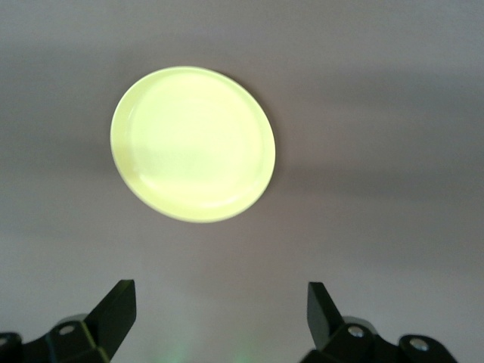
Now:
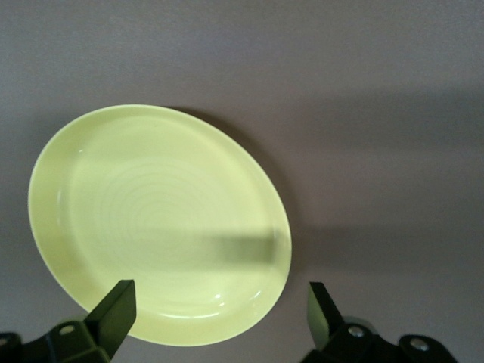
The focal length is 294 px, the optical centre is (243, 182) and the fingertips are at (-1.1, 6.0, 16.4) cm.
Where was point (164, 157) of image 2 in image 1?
[204, 100]
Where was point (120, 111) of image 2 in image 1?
[184, 70]
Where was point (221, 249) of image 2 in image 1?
[226, 168]
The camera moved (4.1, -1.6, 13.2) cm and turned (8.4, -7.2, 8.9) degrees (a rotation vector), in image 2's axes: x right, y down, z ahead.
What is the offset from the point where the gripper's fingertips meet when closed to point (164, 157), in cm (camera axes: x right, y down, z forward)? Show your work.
In image 1: (204, 100)
Lens distortion: small
With the camera's turn undone = (204, 100) rotated by (-8.4, 7.2, -8.9) degrees = (233, 149)
Shift in x = 233 − 164 = 69 px
Pixels from centre = 233 − 243 = -10 px
Depth = (focal length × move right − pixels from centre × move ahead) ÷ shift = (294 × 4.1 − (-10) × 13.2) ÷ 69 = (1205.4 − (-132)) ÷ 69 = 1337.4 ÷ 69 = 19.4 cm
Right of the camera = (x − centre x) × depth ÷ focal length = (164 − 243) × 19.4 ÷ 294 = -5.2 cm
Down from the camera = (y − centre y) × depth ÷ focal length = (157 − 182) × 19.4 ÷ 294 = -1.6 cm
From the fingertips = (right, down, depth) − fingertips = (-5.2, -1.6, 19.4) − (-1.1, 6.0, 16.4) = (-4.1, -7.6, 3.0) cm
Between the fingers? no
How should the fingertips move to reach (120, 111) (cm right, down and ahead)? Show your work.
In image 1: (184, 70)
Lens distortion: small
With the camera's turn undone = (184, 70) rotated by (-8.4, 7.2, -8.9) degrees = (211, 126)
Shift in x = 211 − 120 = 91 px
Pixels from centre = 211 − 243 = -32 px
Depth = (focal length × move right − pixels from centre × move ahead) ÷ shift = (294 × 4.1 − (-32) × 13.2) ÷ 91 = (1205.4 − (-422.4)) ÷ 91 = 1627.8 ÷ 91 = 17.9 cm
Right of the camera = (x − centre x) × depth ÷ focal length = (120 − 243) × 17.9 ÷ 294 = -7.5 cm
Down from the camera = (y − centre y) × depth ÷ focal length = (111 − 182) × 17.9 ÷ 294 = -4.3 cm
From the fingertips = (right, down, depth) − fingertips = (-7.5, -4.3, 17.9) − (-1.1, 6.0, 16.4) = (-6.4, -10.3, 1.5) cm
Between the fingers? no
